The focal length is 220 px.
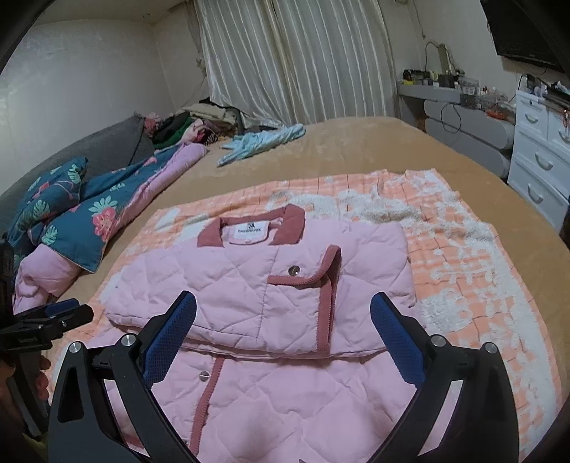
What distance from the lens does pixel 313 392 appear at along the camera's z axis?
0.598 feet

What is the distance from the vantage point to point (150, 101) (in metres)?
1.966

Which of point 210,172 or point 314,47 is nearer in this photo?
point 210,172

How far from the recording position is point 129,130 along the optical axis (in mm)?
1538

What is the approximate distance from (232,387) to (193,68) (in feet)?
10.633

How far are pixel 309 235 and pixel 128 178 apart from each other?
1.013 m

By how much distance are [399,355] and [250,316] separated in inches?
7.54

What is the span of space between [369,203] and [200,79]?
291.0cm

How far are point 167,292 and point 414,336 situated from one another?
12.36 inches

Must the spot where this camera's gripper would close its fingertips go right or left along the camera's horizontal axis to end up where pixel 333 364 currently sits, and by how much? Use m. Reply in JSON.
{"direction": "right", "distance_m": 0.054}

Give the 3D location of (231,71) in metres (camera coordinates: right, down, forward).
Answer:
(-0.635, -1.972, 2.052)

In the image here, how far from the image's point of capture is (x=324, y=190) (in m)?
0.551

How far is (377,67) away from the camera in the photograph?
1845mm

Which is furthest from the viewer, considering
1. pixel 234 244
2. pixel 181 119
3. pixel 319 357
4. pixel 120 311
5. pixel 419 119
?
pixel 419 119

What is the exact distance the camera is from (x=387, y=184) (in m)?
0.509

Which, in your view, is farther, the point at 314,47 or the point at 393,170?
the point at 314,47

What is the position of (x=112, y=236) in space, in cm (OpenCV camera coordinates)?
(-74.2, 1.2, 73.8)

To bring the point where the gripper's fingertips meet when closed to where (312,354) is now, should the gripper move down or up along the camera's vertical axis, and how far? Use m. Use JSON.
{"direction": "down", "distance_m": 0.090}

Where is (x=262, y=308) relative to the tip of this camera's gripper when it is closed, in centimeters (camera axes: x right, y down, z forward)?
(-2.6, 5.0, 11.3)

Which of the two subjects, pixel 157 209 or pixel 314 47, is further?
pixel 314 47

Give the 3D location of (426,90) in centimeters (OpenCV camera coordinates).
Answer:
(136.1, -135.7, 140.1)

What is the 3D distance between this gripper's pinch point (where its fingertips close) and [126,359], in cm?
9.6

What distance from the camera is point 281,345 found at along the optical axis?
0.206 metres

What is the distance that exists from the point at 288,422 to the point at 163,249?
38.9 cm

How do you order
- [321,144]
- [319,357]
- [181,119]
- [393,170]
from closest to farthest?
1. [319,357]
2. [393,170]
3. [321,144]
4. [181,119]

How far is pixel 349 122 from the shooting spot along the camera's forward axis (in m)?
1.254

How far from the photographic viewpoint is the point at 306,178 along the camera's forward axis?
0.664 m
